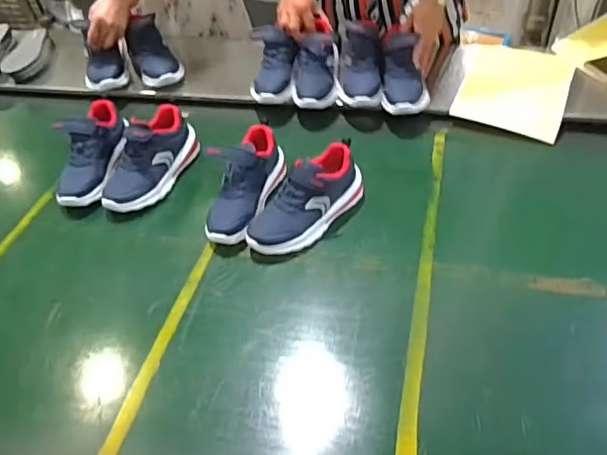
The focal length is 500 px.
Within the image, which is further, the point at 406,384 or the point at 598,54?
the point at 598,54

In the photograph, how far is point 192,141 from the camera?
3.238ft

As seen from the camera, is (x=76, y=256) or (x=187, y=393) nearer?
(x=187, y=393)

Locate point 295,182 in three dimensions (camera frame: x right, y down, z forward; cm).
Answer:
(-1.3, -7.1, 79.3)

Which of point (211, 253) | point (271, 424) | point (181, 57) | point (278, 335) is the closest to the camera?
point (271, 424)

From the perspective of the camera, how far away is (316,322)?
2.360 feet

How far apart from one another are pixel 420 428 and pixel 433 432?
1.7 cm

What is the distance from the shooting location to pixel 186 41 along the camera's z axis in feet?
4.224

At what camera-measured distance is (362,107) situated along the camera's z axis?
991 mm

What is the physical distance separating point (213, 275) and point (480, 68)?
0.717 meters

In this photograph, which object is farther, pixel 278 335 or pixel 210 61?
pixel 210 61

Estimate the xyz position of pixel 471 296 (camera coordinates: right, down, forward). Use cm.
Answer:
(24.7, 10.1, 72.2)

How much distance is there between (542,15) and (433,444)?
1364 mm

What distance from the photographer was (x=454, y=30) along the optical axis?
1159 millimetres

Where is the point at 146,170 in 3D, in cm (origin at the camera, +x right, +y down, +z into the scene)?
(-27.5, -10.0, 91.1)

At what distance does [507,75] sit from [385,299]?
0.620m

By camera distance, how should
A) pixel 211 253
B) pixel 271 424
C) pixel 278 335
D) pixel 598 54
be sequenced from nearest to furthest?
pixel 271 424, pixel 278 335, pixel 211 253, pixel 598 54

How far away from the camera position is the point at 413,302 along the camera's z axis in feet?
2.368

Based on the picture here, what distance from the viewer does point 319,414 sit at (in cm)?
62.7

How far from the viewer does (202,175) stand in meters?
1.031

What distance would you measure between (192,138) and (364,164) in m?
0.431

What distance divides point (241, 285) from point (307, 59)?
0.504 m

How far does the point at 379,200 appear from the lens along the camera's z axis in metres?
0.974
